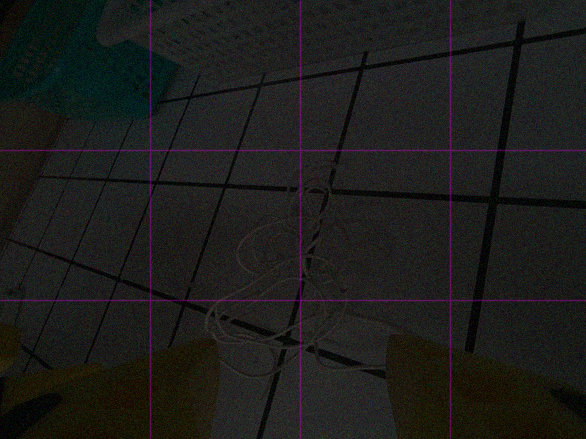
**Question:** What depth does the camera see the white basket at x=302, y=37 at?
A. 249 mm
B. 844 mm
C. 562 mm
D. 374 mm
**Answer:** A

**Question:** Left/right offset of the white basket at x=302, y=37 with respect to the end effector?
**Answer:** right: 4 mm

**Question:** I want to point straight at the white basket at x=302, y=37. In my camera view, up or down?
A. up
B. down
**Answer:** A

